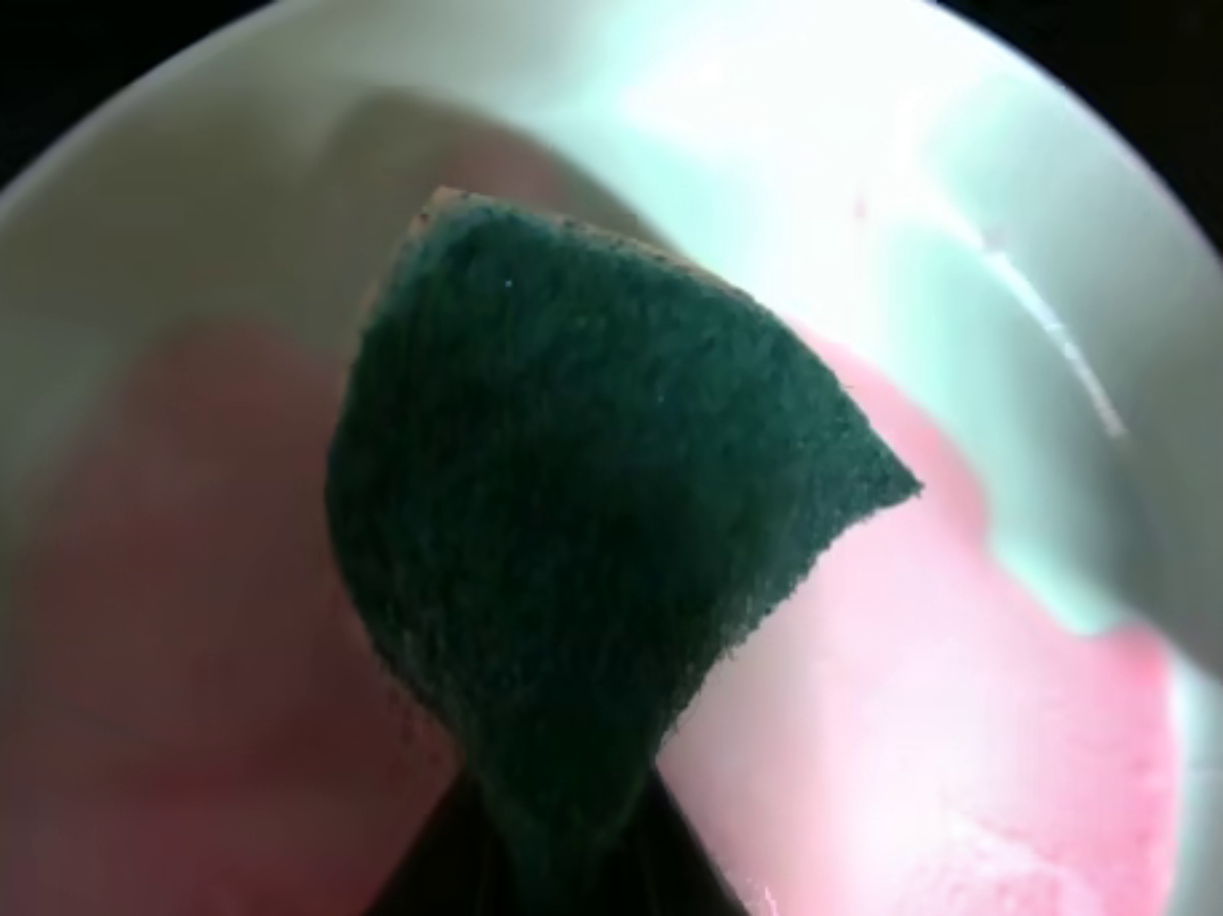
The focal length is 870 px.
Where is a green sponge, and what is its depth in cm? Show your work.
Position in the image: (614, 459)
Edges: (354, 368), (713, 664)
Size in pixels = √((713 − 354)² + (664 − 368)²) = 465 px
Actual size ≈ 4.5 cm
Depth = focal length × actual size / size in pixels = 870 × 4.5 / 465 = 8.4 cm
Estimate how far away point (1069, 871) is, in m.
0.123
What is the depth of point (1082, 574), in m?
0.130
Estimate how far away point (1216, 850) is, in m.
0.130
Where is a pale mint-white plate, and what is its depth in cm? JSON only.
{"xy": [756, 121], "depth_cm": 11.2}
